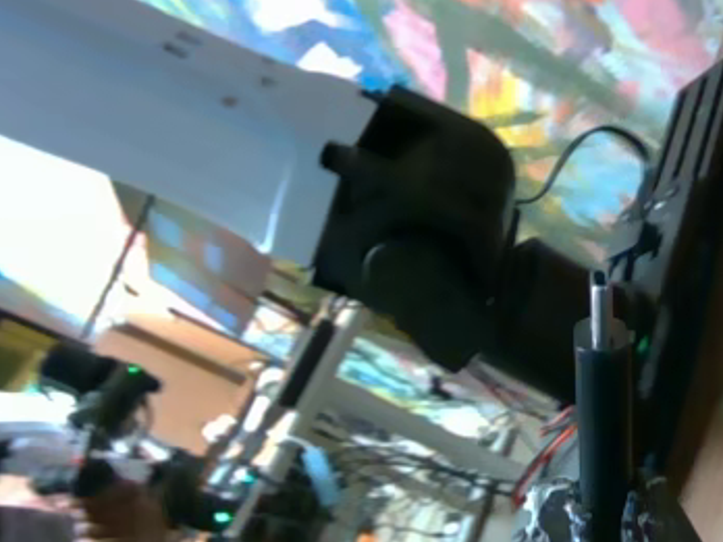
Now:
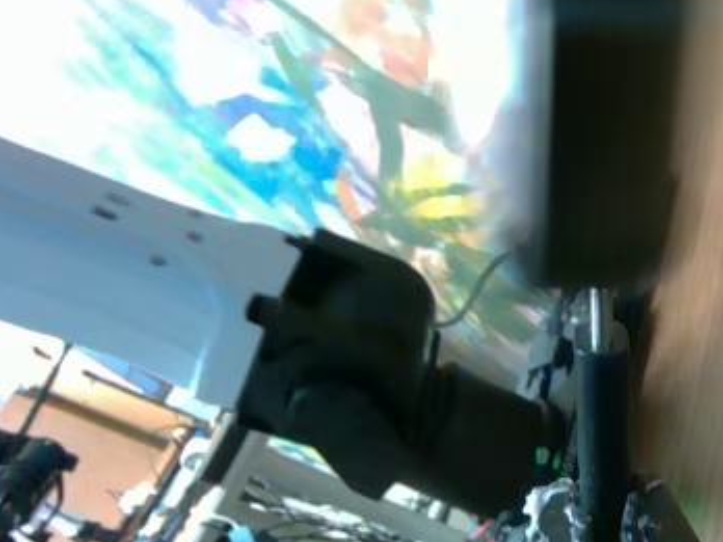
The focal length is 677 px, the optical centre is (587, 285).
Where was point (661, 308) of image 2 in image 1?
out of view
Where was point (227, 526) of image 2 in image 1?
[301, 448]
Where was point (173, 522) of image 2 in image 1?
[252, 444]
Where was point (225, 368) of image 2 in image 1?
[299, 221]
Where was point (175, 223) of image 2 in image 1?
[247, 66]
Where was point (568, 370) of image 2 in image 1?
[652, 255]
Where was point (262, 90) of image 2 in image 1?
[329, 15]
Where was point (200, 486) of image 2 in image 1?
[276, 410]
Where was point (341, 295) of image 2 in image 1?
[419, 152]
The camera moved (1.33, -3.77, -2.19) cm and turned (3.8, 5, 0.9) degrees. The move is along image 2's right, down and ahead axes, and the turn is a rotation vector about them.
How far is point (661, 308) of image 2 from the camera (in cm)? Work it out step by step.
Same point in image 1: out of view, so can't triangulate
Depth by eye ~ 37.5 cm
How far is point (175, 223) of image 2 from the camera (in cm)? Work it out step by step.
Same point in image 1: (247, 66)
Lens distortion: small
Corrected for the turn = (247, 66) rotated by (-3.8, -5, -0.9) degrees = (174, 111)
Parallax in y = 111 - 223 = -112 px
Pixels from centre = 111 - 285 = -174 px
Depth = (focal length * move down - pixels from centre * move ahead) / parallax = (677 * (-3.77) - (-174) * (-2.19)) / (-112) = (-2552.29 - 381.06) / (-112) = -2933.35 / (-112) = 26.2 cm
